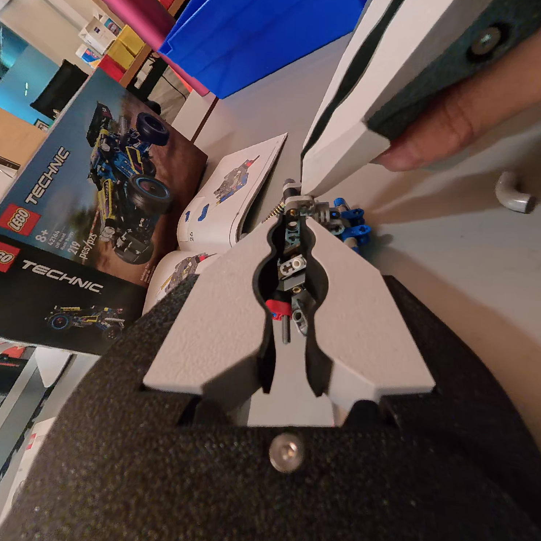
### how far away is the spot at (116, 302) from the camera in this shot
around 11.3 inches

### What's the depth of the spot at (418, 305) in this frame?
around 3.3 inches

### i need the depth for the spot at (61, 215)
around 10.2 inches

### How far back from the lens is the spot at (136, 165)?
around 12.2 inches

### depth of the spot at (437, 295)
around 5.2 inches

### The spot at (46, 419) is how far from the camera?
around 14.6 inches

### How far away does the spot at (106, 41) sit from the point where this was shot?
around 68.3 inches

